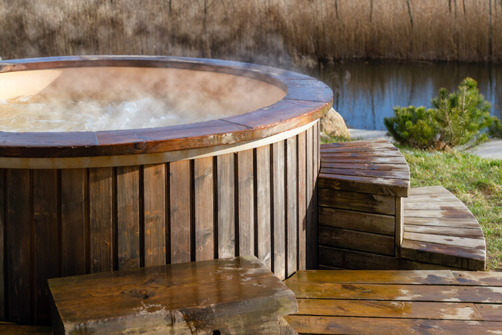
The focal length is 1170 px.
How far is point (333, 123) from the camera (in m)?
9.536
